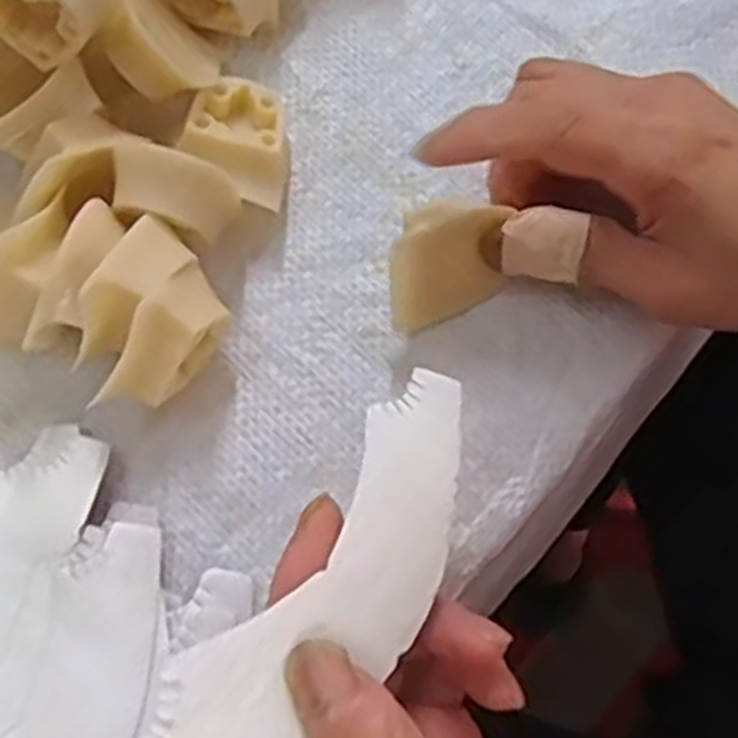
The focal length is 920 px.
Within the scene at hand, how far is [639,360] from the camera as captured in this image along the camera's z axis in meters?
0.297

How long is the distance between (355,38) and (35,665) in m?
0.226

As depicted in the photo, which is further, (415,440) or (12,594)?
(12,594)

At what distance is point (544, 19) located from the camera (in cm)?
32.5

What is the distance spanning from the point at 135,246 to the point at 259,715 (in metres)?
0.128

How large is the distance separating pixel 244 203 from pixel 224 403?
0.209 feet

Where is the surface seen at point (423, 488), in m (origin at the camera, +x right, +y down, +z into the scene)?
(0.013, 0.029, 0.230)

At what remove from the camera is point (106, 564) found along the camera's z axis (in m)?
0.268

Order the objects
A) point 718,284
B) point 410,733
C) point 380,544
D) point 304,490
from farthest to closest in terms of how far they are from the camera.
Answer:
point 304,490
point 718,284
point 380,544
point 410,733

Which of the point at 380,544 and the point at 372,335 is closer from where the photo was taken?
the point at 380,544

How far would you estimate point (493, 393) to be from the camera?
0.293 m

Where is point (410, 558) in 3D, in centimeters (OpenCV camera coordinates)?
(1.0, 4.4, 22.5)

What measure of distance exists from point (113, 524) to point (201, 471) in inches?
1.17

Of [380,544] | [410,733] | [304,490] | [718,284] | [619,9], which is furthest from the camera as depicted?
[619,9]

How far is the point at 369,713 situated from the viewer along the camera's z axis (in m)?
0.199

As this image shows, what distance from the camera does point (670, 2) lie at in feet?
1.063

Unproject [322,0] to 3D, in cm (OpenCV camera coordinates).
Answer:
(-1.7, -13.5, 32.7)

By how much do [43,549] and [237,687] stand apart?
0.316ft

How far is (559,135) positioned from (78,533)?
6.79 inches

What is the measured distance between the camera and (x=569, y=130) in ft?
0.766

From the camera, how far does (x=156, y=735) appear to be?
191mm

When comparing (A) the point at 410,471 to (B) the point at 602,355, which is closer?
(A) the point at 410,471

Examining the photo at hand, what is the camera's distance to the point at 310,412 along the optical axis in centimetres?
29.1
